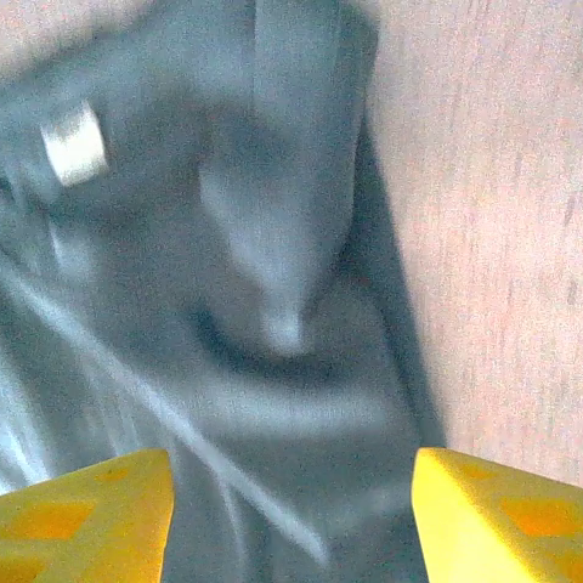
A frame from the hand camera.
fingertip-to-white tag at (73, 139) lateral offset (m; count right as positive)	-0.09
end effector approach distance the white tag at (73, 139) (m)	0.13
